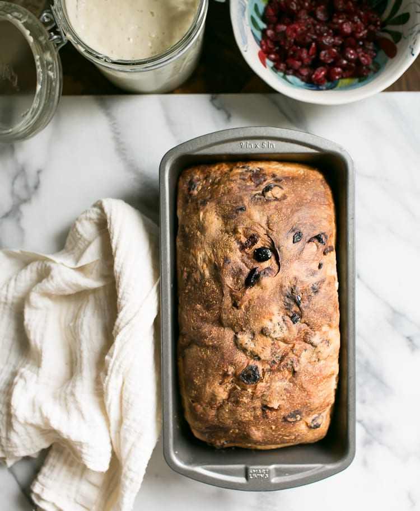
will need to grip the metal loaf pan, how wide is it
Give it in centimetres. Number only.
14.0

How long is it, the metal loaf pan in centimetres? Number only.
26.6

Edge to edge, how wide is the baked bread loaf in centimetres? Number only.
11.5

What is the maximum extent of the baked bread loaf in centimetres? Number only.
20.7

